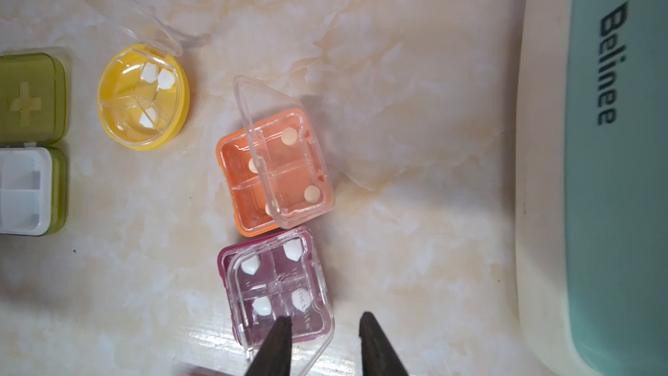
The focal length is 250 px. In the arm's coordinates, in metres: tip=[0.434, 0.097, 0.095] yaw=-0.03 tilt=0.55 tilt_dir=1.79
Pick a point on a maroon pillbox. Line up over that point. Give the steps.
Maroon pillbox: at (275, 285)
Where the gripper would land: (345, 275)
Gap right in the image ≈ -0.048 m
Gap up in the image ≈ -0.005 m
Image right, in the arm's axes = (cos(yaw), sin(yaw)) = (cos(-0.03), sin(-0.03)) = (1.000, -0.030)
Image up, in the arm's axes = (-sin(yaw), cos(yaw)) = (0.030, 1.000)
Move = gap right × image right + gap up × image up = -0.048 × (1.000, -0.030) + (-0.005) × (0.030, 1.000) = (-0.048, -0.004) m
Goal = tip + move = (0.434, 0.097) + (-0.048, -0.004) = (0.386, 0.093) m
Distance to move = √((-0.048)² + (-0.004)²) = 0.048 m
Lined up before moving (within 0.02 m)? 0.048 ≥ 0.02, so no
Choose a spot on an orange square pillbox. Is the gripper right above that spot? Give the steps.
Orange square pillbox: at (275, 174)
Where the gripper would land: (345, 275)
Gap right in the image ≈ -0.049 m
Gap up in the image ≈ 0.067 m
Image right, in the arm's axes = (cos(yaw), sin(yaw)) = (cos(-0.03), sin(-0.03)) = (1.000, -0.030)
Image up, in the arm's axes = (-sin(yaw), cos(yaw)) = (0.030, 1.000)
Move = gap right × image right + gap up × image up = -0.049 × (1.000, -0.030) + 0.067 × (0.030, 1.000) = (-0.047, 0.068) m
Goal = tip + move = (0.434, 0.097) + (-0.047, 0.068) = (0.387, 0.165) m
Distance to move = √((-0.047)² + 0.068²) = 0.083 m
Lined up (within 0.02 m)? 0.083 ≥ 0.02, so no
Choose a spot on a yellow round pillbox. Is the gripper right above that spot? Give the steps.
Yellow round pillbox: at (143, 96)
Where the gripper would land: (345, 275)
Gap right in the image ≈ -0.159 m
Gap up in the image ≈ 0.124 m
Image right, in the arm's axes = (cos(yaw), sin(yaw)) = (cos(-0.03), sin(-0.03)) = (1.000, -0.030)
Image up, in the arm's axes = (-sin(yaw), cos(yaw)) = (0.030, 1.000)
Move = gap right × image right + gap up × image up = -0.159 × (1.000, -0.030) + 0.124 × (0.030, 1.000) = (-0.155, 0.129) m
Goal = tip + move = (0.434, 0.097) + (-0.155, 0.129) = (0.279, 0.226) m
Distance to move = √((-0.155)² + 0.129²) = 0.202 m
Lined up (within 0.02 m)? 0.202 ≥ 0.02, so no
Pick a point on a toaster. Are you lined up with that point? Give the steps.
Toaster: at (613, 204)
Where the gripper would land: (345, 275)
Gap right in the image ≈ 0.115 m
Gap up in the image ≈ 0.046 m
Image right, in the arm's axes = (cos(yaw), sin(yaw)) = (cos(-0.03), sin(-0.03)) = (1.000, -0.030)
Image up, in the arm's axes = (-sin(yaw), cos(yaw)) = (0.030, 1.000)
Move = gap right × image right + gap up × image up = 0.115 × (1.000, -0.030) + 0.046 × (0.030, 1.000) = (0.116, 0.043) m
Goal = tip + move = (0.434, 0.097) + (0.116, 0.043) = (0.550, 0.140) m
Distance to move = √(0.116² + 0.043²) = 0.124 m
Lined up (within 0.02 m)? 0.124 ≥ 0.02, so no
